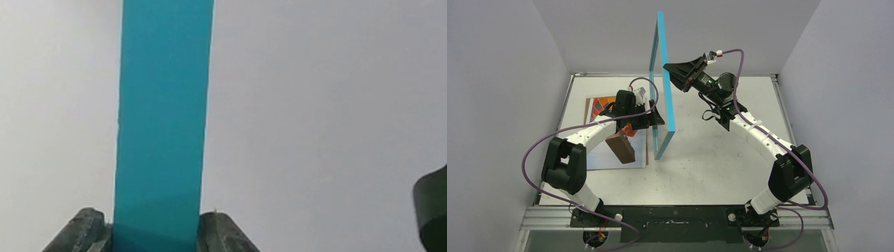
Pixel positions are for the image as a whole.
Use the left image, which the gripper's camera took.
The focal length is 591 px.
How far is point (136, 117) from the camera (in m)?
0.127
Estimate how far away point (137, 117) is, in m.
0.127
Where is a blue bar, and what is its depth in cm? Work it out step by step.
Position in the image: (169, 24)
Endpoints: (116, 144), (202, 148)
Span in the image = √((202 - 116)² + (148 - 144)²) = 86 px
Actual span ≈ 1.9 cm
Distance = focal length × actual span / span in the image = 591 × 1.9 / 86 = 13.1 cm
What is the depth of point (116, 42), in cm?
70.9
